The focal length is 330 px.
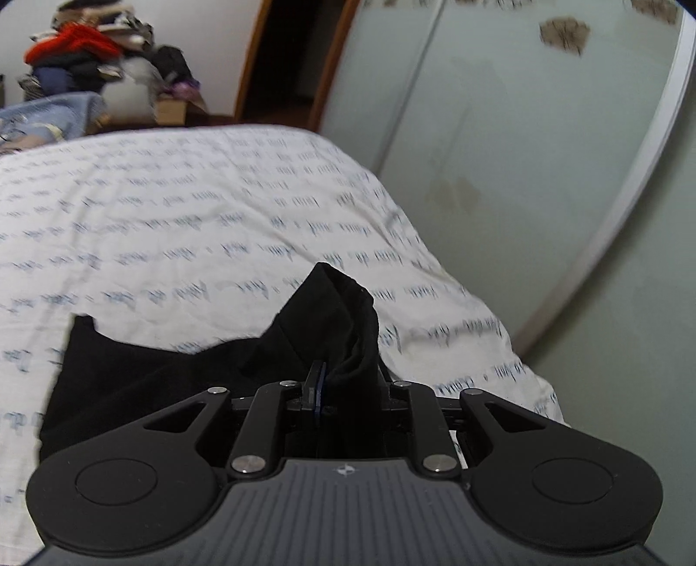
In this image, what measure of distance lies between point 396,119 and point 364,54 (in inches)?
20.79

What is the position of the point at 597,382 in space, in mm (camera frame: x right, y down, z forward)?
(465, 169, 451)

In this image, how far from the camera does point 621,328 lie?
16.34 inches

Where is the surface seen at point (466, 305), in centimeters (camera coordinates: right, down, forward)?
(14.8, 1.9, 38.2)

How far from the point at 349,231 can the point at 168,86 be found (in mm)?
2220

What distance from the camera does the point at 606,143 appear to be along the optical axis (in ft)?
1.269

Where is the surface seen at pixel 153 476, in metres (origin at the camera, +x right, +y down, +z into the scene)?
(-0.039, 0.038, 0.050)

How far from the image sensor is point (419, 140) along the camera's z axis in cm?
86.1

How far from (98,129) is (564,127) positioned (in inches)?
59.82

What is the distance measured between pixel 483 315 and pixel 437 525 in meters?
0.371

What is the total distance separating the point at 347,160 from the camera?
648mm

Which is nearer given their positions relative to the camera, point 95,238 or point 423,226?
point 95,238

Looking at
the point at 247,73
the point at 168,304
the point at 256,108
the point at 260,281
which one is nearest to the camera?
the point at 168,304

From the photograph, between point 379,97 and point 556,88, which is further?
point 379,97

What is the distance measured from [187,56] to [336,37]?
136.2 cm

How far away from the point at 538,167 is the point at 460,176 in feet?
0.749

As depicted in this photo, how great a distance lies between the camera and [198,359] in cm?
23.8

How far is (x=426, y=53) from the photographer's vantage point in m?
0.784

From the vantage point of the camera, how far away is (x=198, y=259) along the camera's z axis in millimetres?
335

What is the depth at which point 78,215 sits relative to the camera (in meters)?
0.324

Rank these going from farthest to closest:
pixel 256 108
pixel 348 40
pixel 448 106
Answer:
pixel 256 108, pixel 348 40, pixel 448 106

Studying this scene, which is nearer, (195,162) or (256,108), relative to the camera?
(195,162)

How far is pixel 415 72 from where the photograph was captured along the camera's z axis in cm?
84.3
